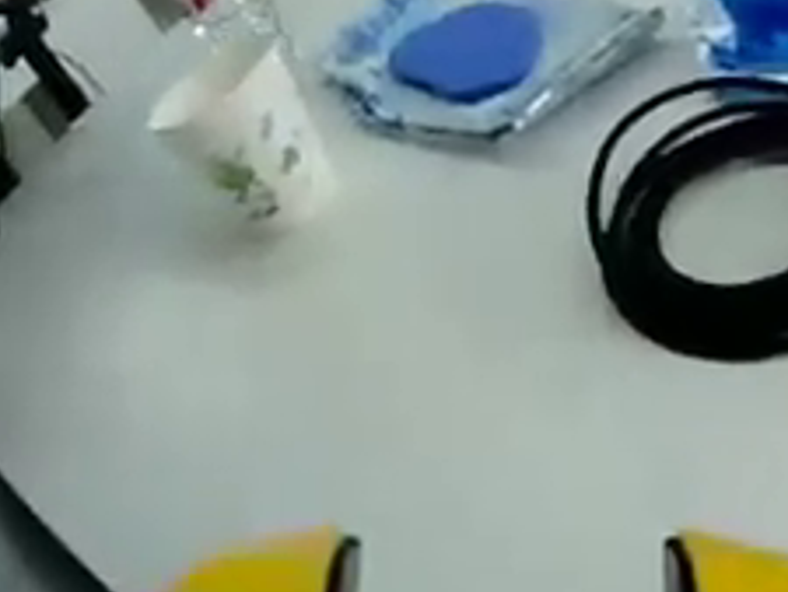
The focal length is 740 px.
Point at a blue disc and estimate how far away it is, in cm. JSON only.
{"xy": [464, 54], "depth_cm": 39.3}
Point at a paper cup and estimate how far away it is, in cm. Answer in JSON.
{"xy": [232, 120], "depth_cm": 30.9}
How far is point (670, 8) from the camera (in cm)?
36.6
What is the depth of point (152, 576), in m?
0.227
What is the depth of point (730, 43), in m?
0.302
